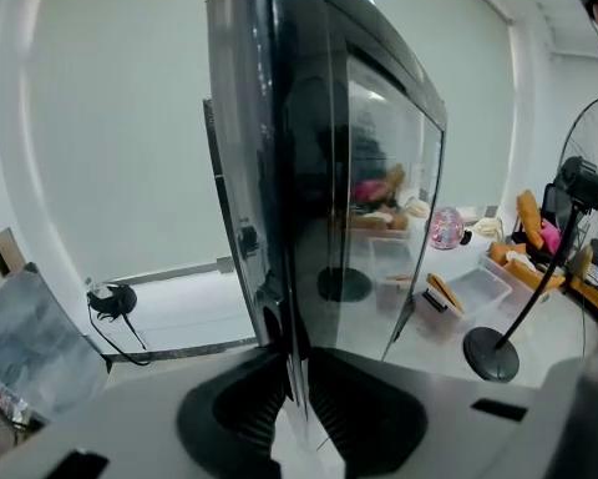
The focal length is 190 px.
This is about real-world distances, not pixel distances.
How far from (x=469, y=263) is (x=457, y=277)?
14.3 cm

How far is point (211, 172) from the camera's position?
0.745 metres

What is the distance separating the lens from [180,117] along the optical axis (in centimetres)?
61.2

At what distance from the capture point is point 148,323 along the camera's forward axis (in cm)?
72.2

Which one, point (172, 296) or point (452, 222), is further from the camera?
point (452, 222)

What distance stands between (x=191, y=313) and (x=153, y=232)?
43.1 cm

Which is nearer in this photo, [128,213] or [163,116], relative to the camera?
[163,116]

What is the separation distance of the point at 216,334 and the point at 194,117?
1.002 meters

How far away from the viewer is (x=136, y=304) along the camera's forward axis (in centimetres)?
76.0

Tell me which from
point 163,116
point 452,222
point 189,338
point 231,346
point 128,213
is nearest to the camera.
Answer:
point 163,116

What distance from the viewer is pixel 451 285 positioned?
1221 millimetres

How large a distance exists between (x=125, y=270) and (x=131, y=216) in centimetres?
34.1

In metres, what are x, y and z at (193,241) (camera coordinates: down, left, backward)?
(0.002, 0.521, -0.858)

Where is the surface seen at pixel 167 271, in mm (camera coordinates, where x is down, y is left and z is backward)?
(163, 724, -896)

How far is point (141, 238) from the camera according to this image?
30.04 inches

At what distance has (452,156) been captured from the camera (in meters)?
1.006

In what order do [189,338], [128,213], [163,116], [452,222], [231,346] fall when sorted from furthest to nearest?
[452,222]
[231,346]
[189,338]
[128,213]
[163,116]

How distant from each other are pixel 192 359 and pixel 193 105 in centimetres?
125.8

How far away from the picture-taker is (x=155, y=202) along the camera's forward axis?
0.715m

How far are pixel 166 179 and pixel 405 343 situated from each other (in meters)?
1.483

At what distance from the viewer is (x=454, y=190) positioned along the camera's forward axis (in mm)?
1132

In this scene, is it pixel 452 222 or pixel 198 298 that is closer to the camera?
pixel 198 298

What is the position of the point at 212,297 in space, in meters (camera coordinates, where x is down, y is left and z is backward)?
(0.275, 0.420, -0.827)
